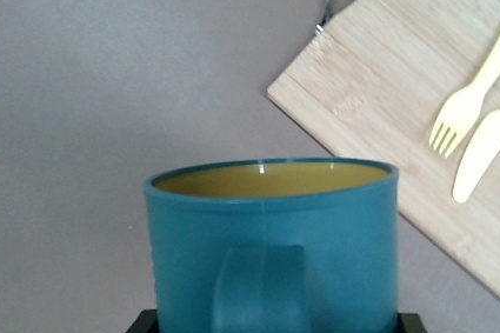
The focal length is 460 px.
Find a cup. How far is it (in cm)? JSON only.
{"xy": [275, 250], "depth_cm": 11.0}
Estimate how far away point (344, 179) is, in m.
0.161
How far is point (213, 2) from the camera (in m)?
0.365
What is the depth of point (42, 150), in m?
0.348
